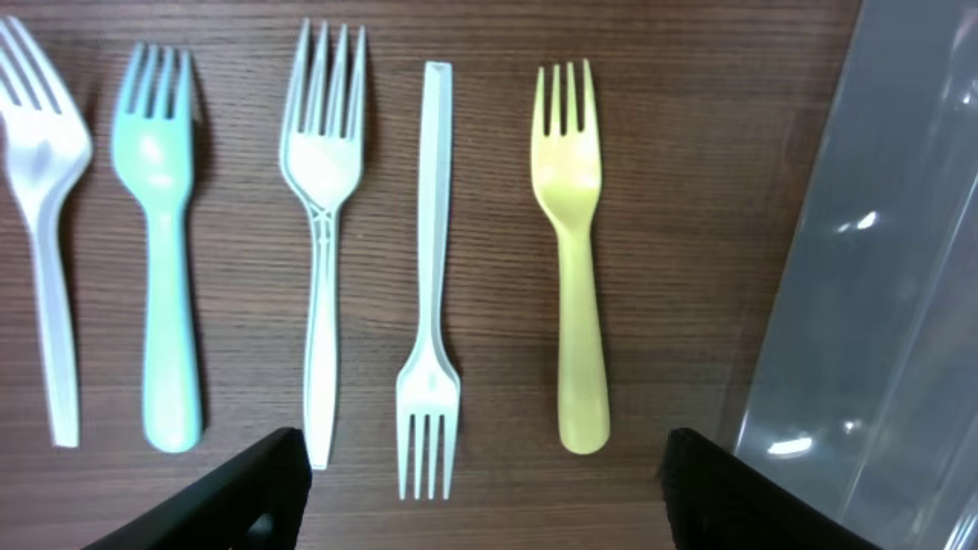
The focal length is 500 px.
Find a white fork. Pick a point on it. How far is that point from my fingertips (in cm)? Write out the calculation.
Where the fingertips would meet: pixel (485, 452), depth ≈ 9.5 cm
White fork: pixel (49, 139), depth ≈ 17.2 cm
Ahead = object depth - fingertip depth = 17.2 - 9.5 = 7.7 cm
Right of the fingertips ≈ -15.3 cm
Down from the fingertips ≈ -8.2 cm
Distance = sqrt(ahead^2 + right^2 + down^2) = sqrt(7.7^2 + (-15.3)^2 + (-8.2)^2) = 19.0 cm
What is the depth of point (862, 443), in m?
0.233
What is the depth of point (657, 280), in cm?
20.2
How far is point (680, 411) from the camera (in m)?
0.222
